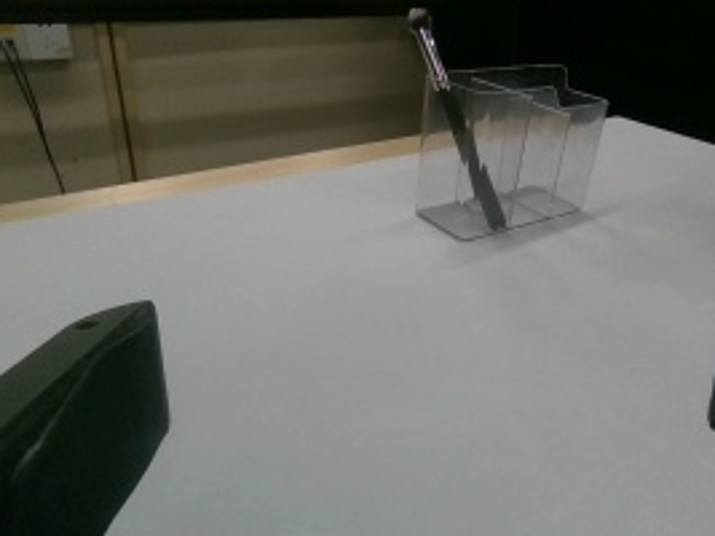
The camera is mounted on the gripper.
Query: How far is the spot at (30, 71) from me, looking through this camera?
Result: 128.3 centimetres.
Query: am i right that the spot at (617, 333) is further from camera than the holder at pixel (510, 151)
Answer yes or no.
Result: No.
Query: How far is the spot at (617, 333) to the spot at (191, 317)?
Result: 22.8 centimetres.
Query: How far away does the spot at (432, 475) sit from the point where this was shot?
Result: 22.0 centimetres.
